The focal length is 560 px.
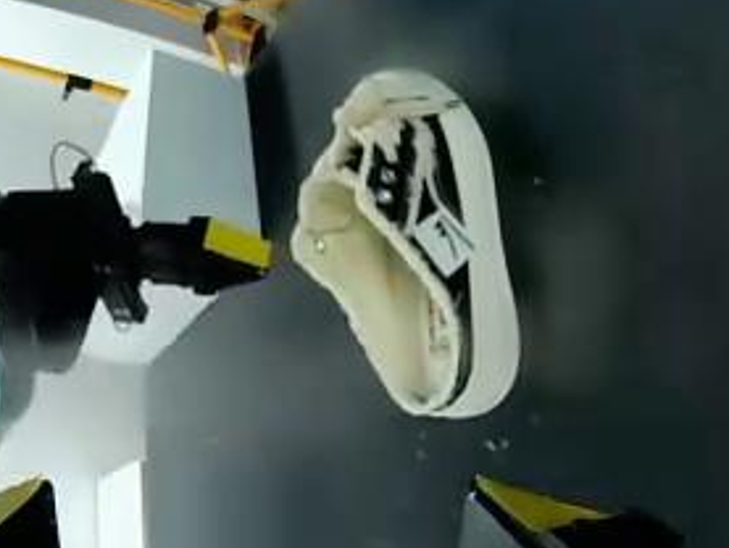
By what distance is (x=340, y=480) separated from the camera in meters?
0.423

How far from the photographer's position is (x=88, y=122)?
1.852m

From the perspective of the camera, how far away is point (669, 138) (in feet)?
0.873

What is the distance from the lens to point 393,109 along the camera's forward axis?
351 mm

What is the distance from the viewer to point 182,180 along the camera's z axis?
0.573 metres

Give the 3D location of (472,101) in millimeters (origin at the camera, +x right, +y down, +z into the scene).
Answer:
(82, -126, 392)

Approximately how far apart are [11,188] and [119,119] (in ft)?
3.846

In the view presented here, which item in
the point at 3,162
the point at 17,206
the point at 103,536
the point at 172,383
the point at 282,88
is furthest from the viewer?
the point at 3,162

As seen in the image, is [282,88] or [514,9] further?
[282,88]

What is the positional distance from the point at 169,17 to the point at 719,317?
2538 mm

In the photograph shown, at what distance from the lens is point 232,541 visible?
0.531m

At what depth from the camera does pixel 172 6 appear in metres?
2.056

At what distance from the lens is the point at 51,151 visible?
67.62 inches

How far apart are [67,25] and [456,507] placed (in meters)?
2.348

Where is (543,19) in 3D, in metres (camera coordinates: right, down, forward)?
(0.131, -0.175, 0.347)

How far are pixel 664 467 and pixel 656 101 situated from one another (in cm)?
19.3
